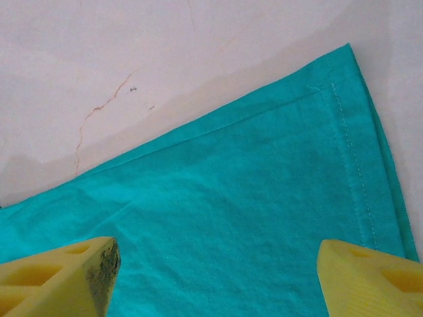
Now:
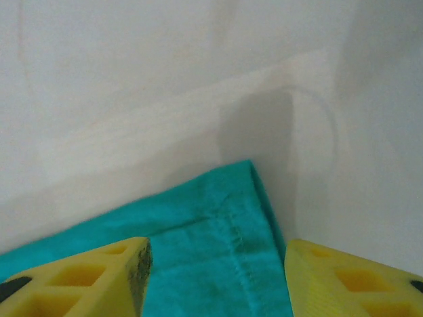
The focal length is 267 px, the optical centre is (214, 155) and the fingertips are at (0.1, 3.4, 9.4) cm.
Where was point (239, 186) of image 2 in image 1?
[341, 61]
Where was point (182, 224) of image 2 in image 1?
[293, 100]
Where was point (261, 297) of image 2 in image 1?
[355, 159]
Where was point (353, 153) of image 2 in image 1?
out of view
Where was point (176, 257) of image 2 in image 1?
[286, 128]
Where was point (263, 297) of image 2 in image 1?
[357, 158]
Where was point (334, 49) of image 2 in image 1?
out of view
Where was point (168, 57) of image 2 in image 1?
out of view
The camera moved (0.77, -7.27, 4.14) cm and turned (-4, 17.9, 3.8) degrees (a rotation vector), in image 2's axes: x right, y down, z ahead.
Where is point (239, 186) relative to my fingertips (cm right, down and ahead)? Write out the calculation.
Same point in image 1: (341, 61)
Lens distortion: small
Without the rotation = (341, 61) rotated by (4, -17.9, -3.8) degrees = (245, 44)
Shift in y = 44 - 186 = -142 px
Pixels from centre = 44 - 155 = -111 px
Depth = (focal length × move down - pixels from centre × move ahead) / shift = (267 × (-7.27) - (-111) × 4.14) / (-142) = (-1941.09 - (-459.54)) / (-142) = -1481.55 / (-142) = 10.4 cm
Right of the camera = (x - centre x) × depth / focal length = (239 - 214) × 10.4 / 267 = 1.0 cm
Down from the camera = (y - centre y) × depth / focal length = (186 - 155) × 10.4 / 267 = 1.2 cm
Offset = (right, down, depth) - fingertips = (1.0, 1.2, 10.4) - (0.1, 3.4, 9.4) = (0.9, -2.2, 1.0) cm
Is that point where the fingertips would close? no
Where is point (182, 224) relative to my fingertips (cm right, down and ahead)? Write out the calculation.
Same point in image 1: (293, 100)
Lens distortion: small
Without the rotation = (293, 100) rotated by (4, -17.9, -3.8) degrees = (204, 80)
Shift in y = 80 - 224 = -144 px
Pixels from centre = 80 - 155 = -75 px
Depth = (focal length × move down - pixels from centre × move ahead) / shift = (267 × (-7.27) - (-75) × 4.14) / (-144) = (-1941.09 - (-310.5)) / (-144) = -1630.59 / (-144) = 11.3 cm
Right of the camera = (x - centre x) × depth / focal length = (182 - 214) × 11.3 / 267 = -1.4 cm
Down from the camera = (y - centre y) × depth / focal length = (224 - 155) × 11.3 / 267 = 2.9 cm
Offset = (right, down, depth) - fingertips = (-1.4, 2.9, 11.3) - (0.1, 3.4, 9.4) = (-1.5, -0.5, 1.9) cm
Is that point where the fingertips would close? no
